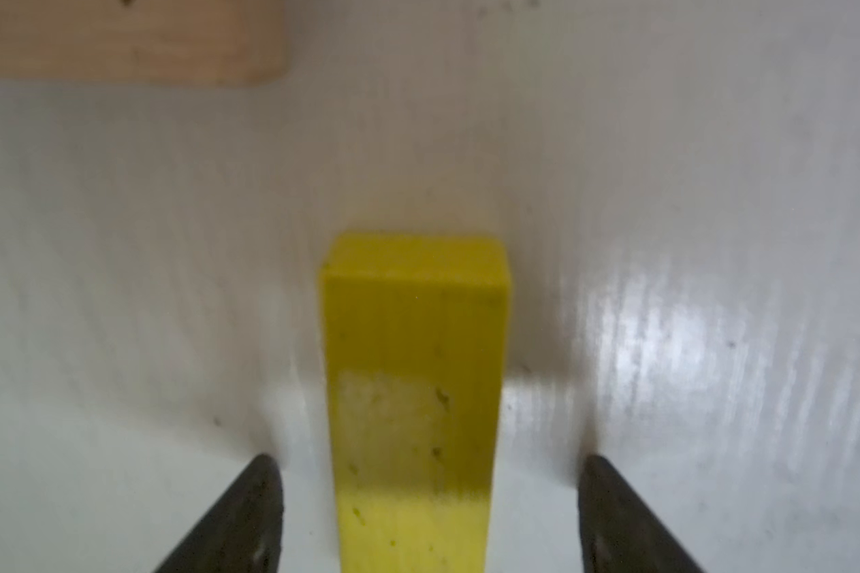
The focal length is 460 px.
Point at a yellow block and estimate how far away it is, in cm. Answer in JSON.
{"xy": [412, 293], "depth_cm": 6.4}
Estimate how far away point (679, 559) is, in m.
0.067
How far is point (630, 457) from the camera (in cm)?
9.2
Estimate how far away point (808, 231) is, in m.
0.071
